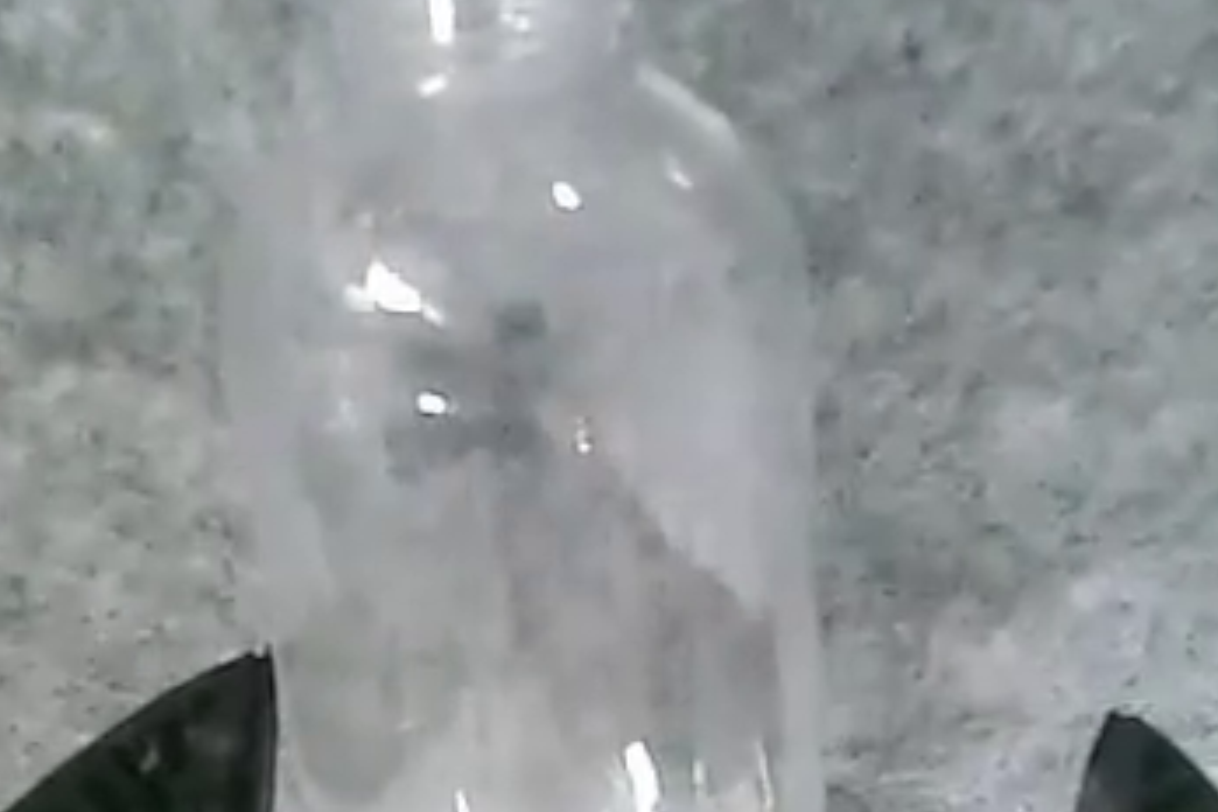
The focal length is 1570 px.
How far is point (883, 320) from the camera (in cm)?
13.7
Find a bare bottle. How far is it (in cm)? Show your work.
Pixel: (537, 677)
Edges: (256, 572), (808, 554)
Size in pixels = √((808 − 256)² + (572 − 554)²) = 552 px
Physical size ≈ 5.1 cm
Distance from the camera = focal length × physical size / size in pixels = 1570 × 5.1 / 552 = 14.5 cm
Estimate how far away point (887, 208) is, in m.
0.133
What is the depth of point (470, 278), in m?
0.124
